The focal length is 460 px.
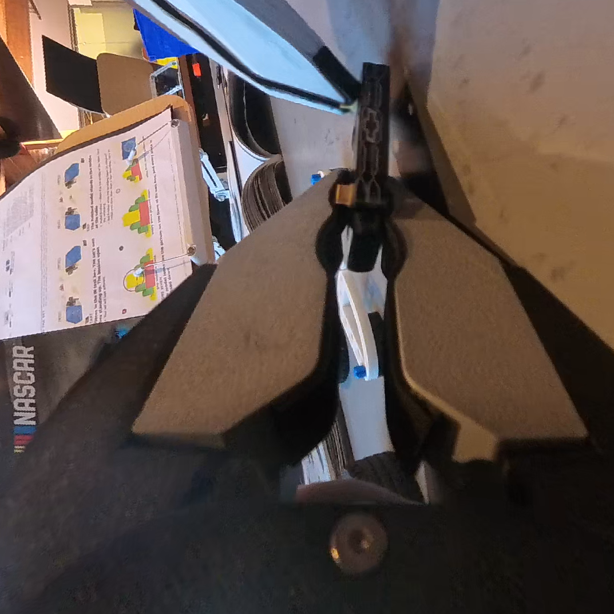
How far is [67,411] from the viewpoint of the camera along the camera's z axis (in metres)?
0.076

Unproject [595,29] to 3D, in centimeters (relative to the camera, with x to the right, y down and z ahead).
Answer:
(4.5, -4.3, 6.0)

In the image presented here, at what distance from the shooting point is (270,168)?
31.7cm

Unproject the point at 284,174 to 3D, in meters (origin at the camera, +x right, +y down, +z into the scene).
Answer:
(-0.015, -0.098, 0.324)

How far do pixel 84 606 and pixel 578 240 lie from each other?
0.269 ft

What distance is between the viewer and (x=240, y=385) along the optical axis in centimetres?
7.6

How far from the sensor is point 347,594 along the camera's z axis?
0.052 m

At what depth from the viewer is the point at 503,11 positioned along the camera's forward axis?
77mm

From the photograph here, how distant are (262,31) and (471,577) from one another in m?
0.112

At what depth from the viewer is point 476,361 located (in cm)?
7.5

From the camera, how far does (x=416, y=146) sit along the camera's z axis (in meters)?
0.124

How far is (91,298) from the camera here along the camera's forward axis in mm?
646

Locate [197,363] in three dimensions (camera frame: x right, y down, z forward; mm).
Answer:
(-17, 8, 81)

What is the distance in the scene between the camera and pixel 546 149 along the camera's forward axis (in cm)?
7.6
